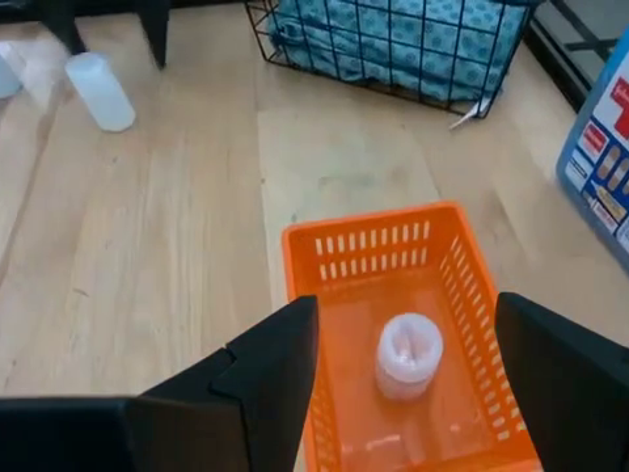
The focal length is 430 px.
Query: Is the small white vial at [91, 74] situated farther than 17 cm from the tips of the gripper's fingers, straight-line?
Result: Yep.
Query: Which direction, right or left, gets the teal patterned cloth at [338, 50] over to the small white vial at [91, 74]?
Result: Left.
Query: Tell me which way the white round vial at [410, 346] should move sideways to be centred in the frame.
Result: Left.
Query: Going by the image alone, is the orange tray at [387, 264] on the right or the left of the small white vial at [91, 74]?
Result: Right.
Query: Which way does the small white vial at [91, 74] need to move relative to the camera to reach the white round vial at [410, 346], farther or closer?
Result: Closer.
